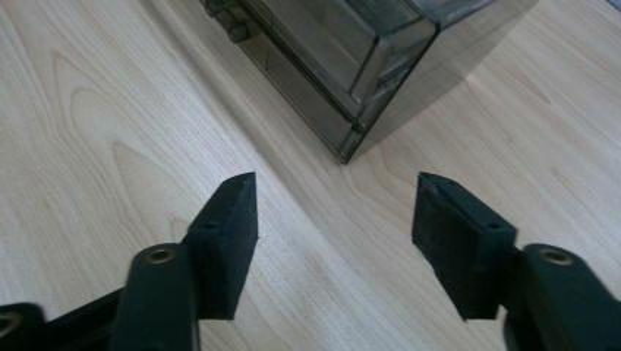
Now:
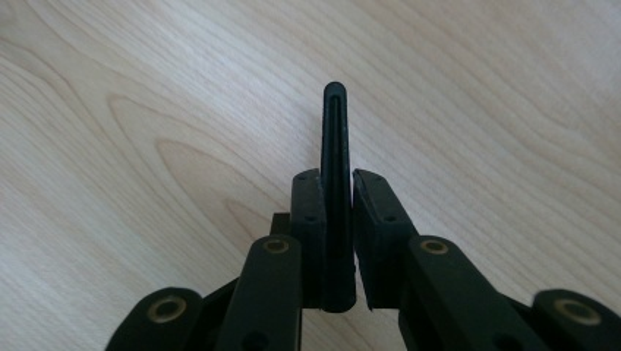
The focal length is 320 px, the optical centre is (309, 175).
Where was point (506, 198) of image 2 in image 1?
out of view
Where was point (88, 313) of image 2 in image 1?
out of view
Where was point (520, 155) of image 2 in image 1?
out of view
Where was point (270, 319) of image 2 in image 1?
on the gripper
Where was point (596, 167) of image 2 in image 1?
out of view
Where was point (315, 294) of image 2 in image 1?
on the gripper
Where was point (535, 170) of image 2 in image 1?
out of view
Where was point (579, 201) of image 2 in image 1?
out of view
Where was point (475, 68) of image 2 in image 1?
out of view
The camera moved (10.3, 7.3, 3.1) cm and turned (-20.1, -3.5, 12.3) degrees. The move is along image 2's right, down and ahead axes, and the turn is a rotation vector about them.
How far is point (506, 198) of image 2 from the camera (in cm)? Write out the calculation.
Same point in image 1: out of view, so can't triangulate
Depth: about 14.5 cm
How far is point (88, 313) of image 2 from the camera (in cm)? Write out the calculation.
Same point in image 1: out of view, so can't triangulate
Depth: about 12.7 cm
